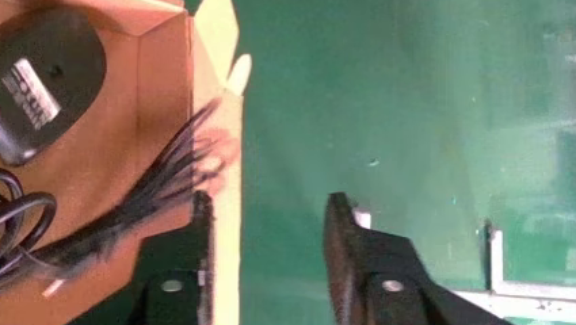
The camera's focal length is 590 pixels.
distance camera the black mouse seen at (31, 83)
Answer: 275mm.
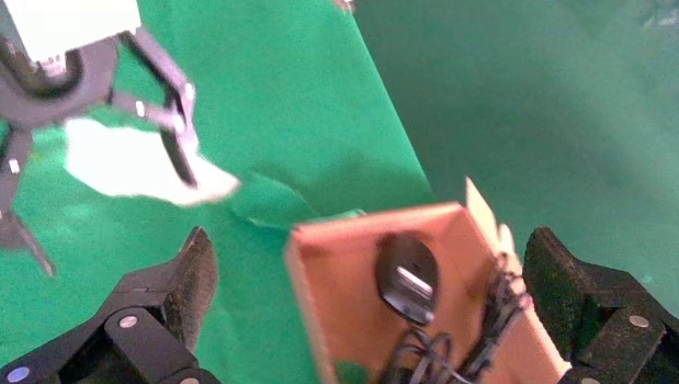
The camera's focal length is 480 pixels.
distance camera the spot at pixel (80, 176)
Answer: 424mm.
